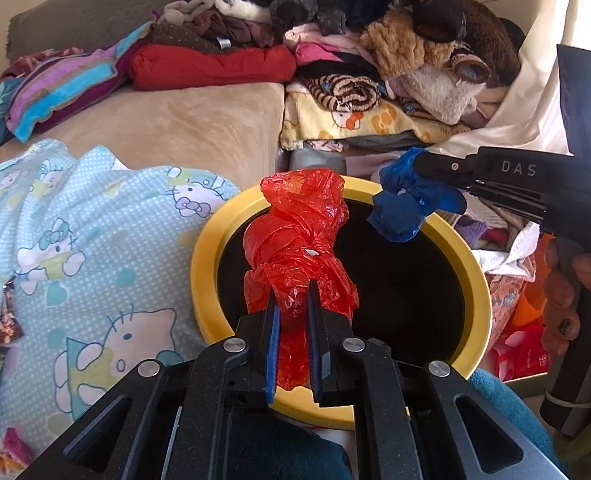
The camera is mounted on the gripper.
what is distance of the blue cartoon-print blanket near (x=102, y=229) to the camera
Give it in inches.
9.6 in
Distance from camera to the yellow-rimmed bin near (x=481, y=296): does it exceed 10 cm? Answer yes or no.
Yes
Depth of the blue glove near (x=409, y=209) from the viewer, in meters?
0.194 m
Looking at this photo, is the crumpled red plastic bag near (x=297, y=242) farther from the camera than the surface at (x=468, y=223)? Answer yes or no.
No
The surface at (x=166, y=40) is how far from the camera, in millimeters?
584 mm
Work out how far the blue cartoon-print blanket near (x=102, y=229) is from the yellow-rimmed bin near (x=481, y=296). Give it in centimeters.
38.6 cm
